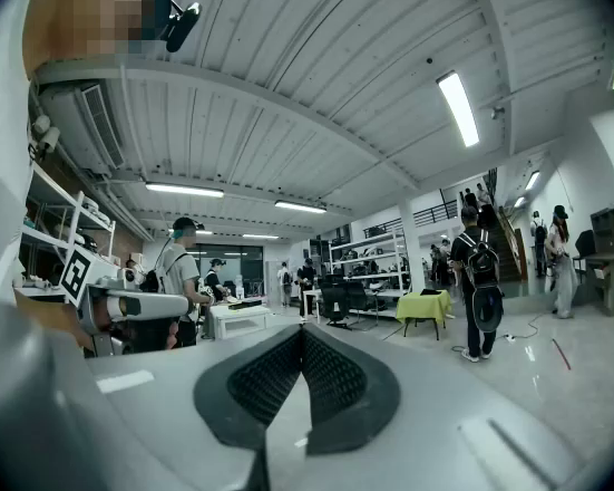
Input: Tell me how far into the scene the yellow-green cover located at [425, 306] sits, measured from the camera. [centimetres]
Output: 224.4 cm.
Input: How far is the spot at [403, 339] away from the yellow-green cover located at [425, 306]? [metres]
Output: 0.646 m.
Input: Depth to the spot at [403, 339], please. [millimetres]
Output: 2322 mm.
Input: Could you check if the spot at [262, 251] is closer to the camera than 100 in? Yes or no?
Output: No.
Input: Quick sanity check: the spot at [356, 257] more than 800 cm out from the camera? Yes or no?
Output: No.
